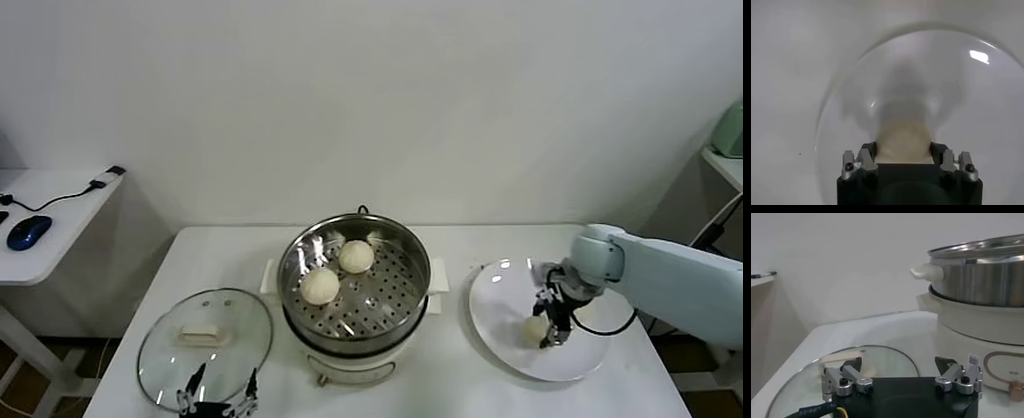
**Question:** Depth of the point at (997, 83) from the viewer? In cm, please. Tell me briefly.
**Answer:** Around 24.2 centimeters.

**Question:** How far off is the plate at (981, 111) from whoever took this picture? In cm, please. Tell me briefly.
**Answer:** I'd estimate 25.0 centimeters.

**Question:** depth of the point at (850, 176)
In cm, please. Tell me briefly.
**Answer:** Roughly 14.2 centimeters.

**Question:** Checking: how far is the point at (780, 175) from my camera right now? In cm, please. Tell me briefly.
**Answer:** Close to 25.2 centimeters.

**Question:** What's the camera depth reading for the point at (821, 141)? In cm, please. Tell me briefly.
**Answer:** It's about 23.5 centimeters away.

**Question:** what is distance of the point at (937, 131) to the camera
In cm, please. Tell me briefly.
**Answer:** The point at (937, 131) sits about 25.1 centimeters away.

